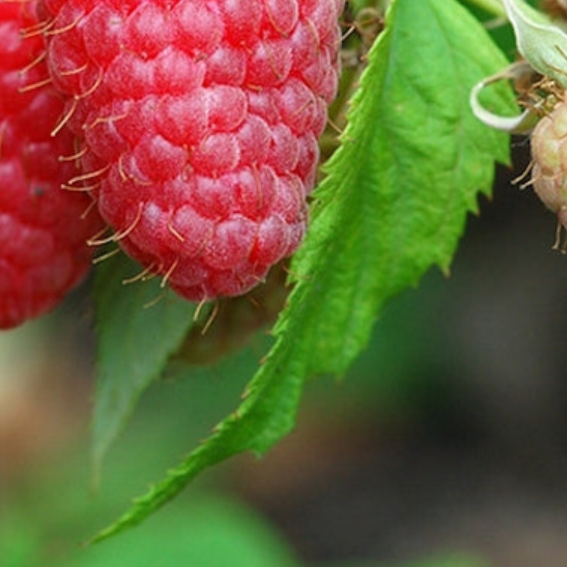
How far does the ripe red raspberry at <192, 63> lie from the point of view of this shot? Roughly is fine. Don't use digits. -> Fifteen centimetres.
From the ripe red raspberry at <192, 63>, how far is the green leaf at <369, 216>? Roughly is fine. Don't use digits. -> Three centimetres.
